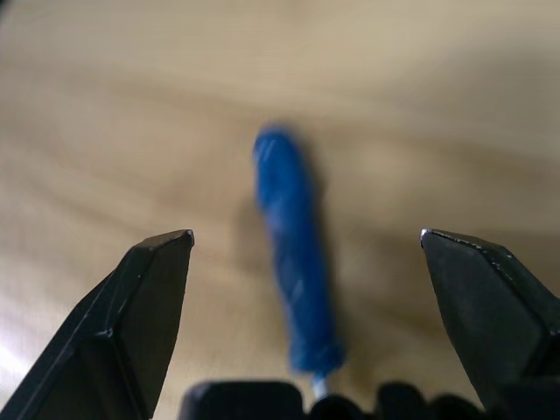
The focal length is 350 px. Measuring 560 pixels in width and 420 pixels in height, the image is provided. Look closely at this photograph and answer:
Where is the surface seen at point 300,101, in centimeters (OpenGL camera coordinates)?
(0.8, 4.7, -14.6)

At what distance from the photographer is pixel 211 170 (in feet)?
0.475

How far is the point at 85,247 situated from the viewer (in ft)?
0.498

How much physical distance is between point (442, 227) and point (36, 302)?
169mm

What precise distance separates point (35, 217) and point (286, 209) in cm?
12.8

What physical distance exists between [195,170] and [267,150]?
0.034m

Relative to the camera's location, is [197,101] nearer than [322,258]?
No

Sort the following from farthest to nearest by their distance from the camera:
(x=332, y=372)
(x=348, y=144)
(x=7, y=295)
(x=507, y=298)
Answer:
(x=7, y=295), (x=348, y=144), (x=332, y=372), (x=507, y=298)

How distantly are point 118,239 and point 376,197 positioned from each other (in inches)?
4.26

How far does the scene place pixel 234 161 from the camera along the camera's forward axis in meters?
0.143

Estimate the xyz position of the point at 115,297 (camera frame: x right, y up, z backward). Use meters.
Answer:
(-0.032, -0.016, -0.066)

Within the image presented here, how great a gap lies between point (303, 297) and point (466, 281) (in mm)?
50

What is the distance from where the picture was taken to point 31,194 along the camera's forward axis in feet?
0.558

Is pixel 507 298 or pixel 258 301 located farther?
pixel 258 301

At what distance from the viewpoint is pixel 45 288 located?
0.494 feet

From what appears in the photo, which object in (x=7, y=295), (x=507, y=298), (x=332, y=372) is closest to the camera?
(x=507, y=298)

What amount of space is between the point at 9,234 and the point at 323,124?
15.8 centimetres

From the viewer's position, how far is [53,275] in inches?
5.97

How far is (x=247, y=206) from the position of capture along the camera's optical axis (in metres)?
0.135

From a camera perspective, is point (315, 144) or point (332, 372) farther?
point (315, 144)

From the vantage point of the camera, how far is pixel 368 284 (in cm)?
11.2

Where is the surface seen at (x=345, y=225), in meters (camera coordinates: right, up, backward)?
(0.022, -0.005, -0.122)

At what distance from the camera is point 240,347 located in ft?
0.381
